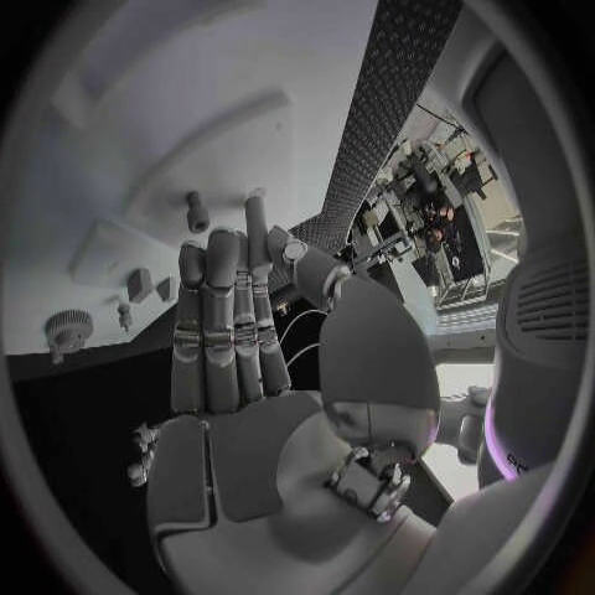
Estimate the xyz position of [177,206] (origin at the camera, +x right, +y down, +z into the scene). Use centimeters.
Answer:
(-8.2, -5.1, 9.5)

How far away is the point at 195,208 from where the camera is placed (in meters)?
0.083

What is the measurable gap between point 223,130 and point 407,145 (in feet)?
7.476

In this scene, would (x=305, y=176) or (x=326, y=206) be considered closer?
(x=305, y=176)

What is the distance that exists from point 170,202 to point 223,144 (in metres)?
0.049

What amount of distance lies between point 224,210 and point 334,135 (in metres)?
0.104

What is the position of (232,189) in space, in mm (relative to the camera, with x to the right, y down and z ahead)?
(-47, -66, 113)

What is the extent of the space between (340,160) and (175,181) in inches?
6.06

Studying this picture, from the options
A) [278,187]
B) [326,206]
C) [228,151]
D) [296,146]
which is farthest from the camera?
[326,206]

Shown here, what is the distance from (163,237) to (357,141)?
193 mm

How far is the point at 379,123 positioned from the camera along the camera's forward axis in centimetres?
11.6

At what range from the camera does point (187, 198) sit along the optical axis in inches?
3.74

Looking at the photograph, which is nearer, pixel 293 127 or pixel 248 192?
pixel 293 127

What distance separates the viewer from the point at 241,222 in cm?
15.6

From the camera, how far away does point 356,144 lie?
135 millimetres

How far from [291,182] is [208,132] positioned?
92 millimetres

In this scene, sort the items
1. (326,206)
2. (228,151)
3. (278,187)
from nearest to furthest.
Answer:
1. (228,151)
2. (278,187)
3. (326,206)

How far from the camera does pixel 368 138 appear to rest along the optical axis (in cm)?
13.2

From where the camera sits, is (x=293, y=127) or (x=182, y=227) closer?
(x=293, y=127)

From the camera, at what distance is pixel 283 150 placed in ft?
0.341

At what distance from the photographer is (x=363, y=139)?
13.1 centimetres

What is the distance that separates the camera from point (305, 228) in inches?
10.38

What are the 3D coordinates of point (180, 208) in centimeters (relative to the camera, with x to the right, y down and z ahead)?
(-8.2, -5.1, 9.8)
